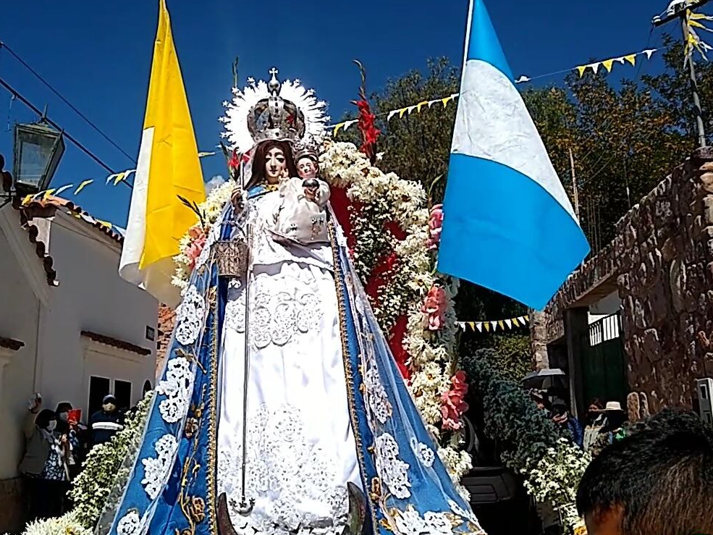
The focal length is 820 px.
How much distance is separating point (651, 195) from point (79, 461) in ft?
20.2

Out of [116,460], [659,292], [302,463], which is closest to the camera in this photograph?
[302,463]

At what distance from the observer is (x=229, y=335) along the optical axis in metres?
3.90

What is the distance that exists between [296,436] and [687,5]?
14.3 ft

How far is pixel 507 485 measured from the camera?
571cm

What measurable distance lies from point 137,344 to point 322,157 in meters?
8.08

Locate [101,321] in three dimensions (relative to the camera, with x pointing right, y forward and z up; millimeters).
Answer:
(-3426, 10845, -720)

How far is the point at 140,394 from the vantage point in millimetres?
12238

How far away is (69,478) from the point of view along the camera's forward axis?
8.21 meters

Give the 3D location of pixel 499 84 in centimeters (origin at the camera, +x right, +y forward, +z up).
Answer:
(82, 471, 105)

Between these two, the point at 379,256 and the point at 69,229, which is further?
the point at 69,229

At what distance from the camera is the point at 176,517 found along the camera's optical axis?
11.8 ft

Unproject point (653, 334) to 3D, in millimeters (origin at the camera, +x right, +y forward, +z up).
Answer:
(2313, 6443, -525)

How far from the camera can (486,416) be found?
5594 mm

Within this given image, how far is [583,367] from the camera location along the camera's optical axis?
32.4 ft

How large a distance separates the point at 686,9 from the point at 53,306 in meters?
6.96

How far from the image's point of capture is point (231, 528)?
3519 millimetres

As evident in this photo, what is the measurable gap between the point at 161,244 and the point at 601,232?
12808 millimetres

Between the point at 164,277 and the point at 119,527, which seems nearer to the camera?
the point at 119,527

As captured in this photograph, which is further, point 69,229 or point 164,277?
point 69,229

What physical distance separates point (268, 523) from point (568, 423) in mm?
3725

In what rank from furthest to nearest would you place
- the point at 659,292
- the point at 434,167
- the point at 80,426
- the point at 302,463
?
the point at 434,167 → the point at 80,426 → the point at 659,292 → the point at 302,463

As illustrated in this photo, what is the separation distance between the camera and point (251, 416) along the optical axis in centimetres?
364
